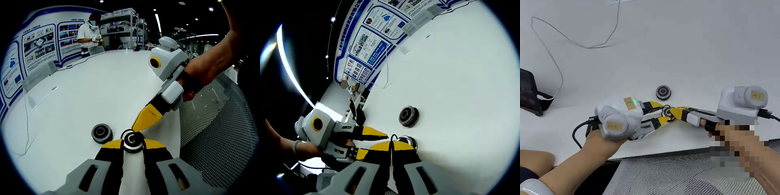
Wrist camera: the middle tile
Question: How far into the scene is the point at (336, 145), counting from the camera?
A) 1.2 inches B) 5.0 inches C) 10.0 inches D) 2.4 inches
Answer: B)

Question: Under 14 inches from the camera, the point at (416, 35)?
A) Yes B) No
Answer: B)

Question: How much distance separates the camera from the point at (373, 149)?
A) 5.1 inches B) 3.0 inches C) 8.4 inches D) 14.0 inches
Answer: B)

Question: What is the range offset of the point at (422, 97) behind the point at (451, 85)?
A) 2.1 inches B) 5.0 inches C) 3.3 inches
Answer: A)

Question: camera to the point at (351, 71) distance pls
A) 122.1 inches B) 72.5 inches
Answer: A)

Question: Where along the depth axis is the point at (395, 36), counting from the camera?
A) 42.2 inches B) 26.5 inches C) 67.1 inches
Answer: C)

